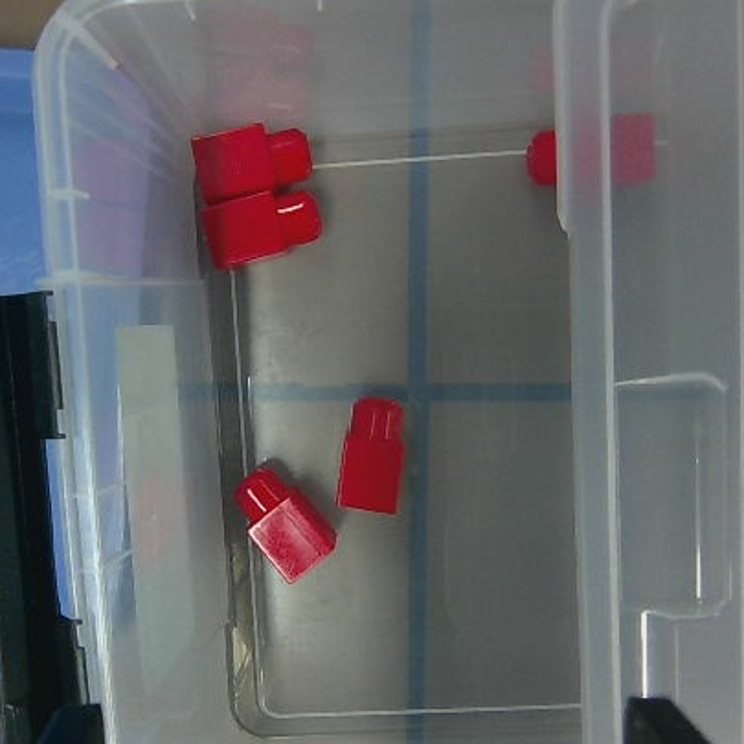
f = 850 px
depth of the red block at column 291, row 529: 44 centimeters
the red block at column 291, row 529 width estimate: 3 centimeters
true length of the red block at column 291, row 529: 6 centimeters
